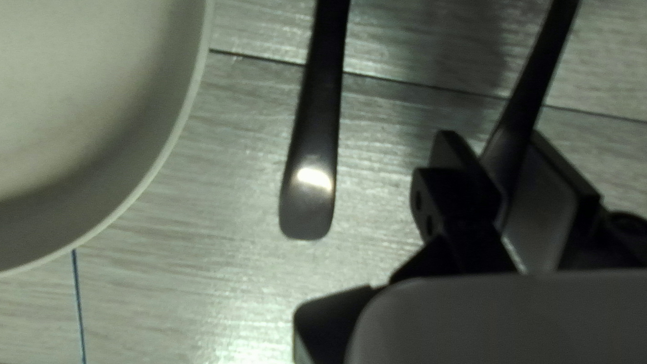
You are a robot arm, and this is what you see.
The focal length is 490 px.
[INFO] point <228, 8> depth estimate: 15.0cm.
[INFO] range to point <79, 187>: 17.1cm.
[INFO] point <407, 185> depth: 19.1cm.
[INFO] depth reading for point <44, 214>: 17.5cm.
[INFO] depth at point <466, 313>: 8.1cm.
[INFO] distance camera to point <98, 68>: 15.4cm.
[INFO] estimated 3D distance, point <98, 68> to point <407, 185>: 11.8cm.
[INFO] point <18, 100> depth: 15.9cm.
